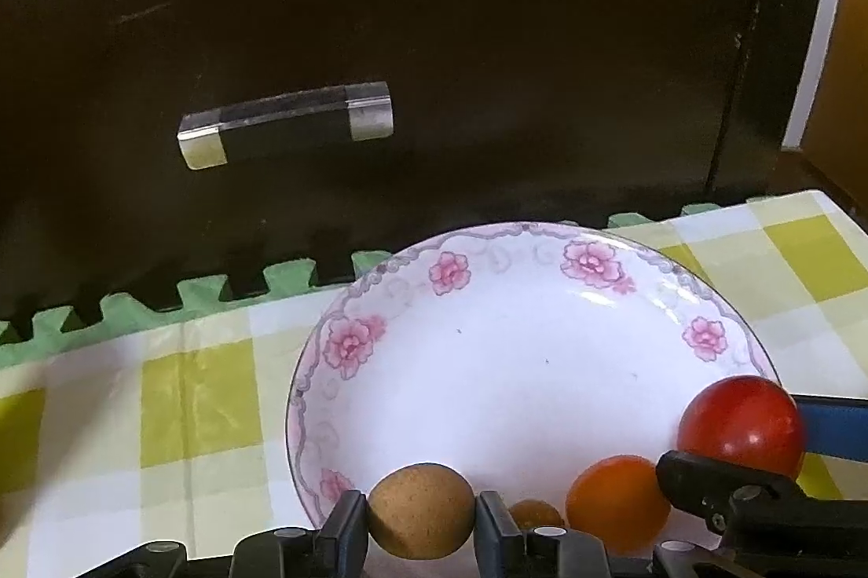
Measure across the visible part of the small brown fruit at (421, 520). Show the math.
Actual span ≈ 2.5 cm
Edge pixels: (421, 463), (421, 558)
Span in pixels = 558 - 463 = 95 px
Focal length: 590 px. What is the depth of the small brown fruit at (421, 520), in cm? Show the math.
Depth = focal length * actual span / span in pixels = 590 * 2.5 / 95 = 15.5 cm
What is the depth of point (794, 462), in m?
0.149
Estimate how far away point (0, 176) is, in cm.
21.5
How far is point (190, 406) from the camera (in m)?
0.240
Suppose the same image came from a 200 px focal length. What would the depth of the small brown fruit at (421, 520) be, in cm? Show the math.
Depth = focal length * actual span / span in pixels = 200 * 2.5 / 95 = 5.3 cm
